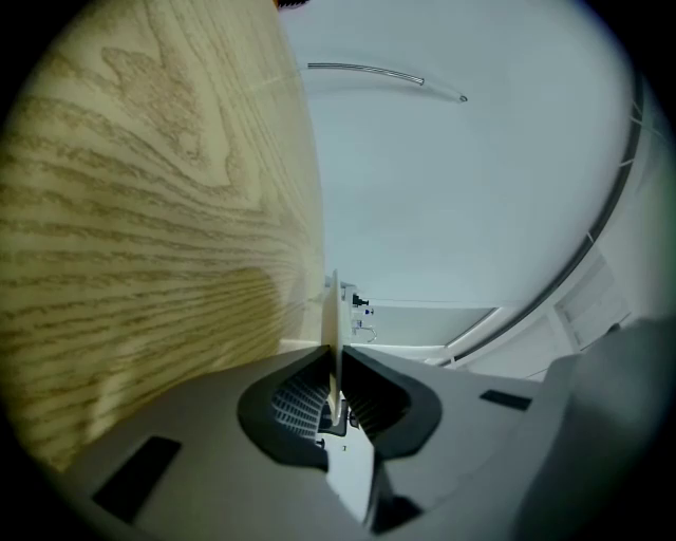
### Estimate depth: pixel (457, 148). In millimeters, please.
409 mm

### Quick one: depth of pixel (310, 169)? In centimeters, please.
21.2 cm

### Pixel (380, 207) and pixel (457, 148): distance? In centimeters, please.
38.1 cm

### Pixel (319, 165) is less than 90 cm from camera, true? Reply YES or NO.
YES

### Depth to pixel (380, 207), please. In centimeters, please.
62.7 cm

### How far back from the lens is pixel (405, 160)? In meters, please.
0.482 m

